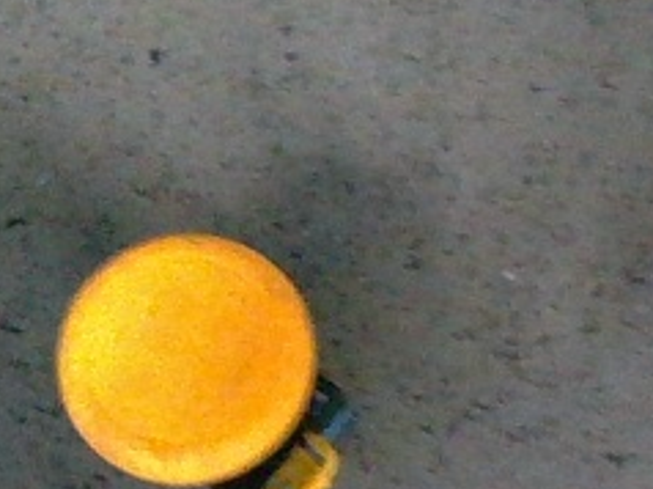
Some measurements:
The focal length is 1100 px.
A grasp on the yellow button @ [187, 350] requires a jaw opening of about 3.8 centimeters.
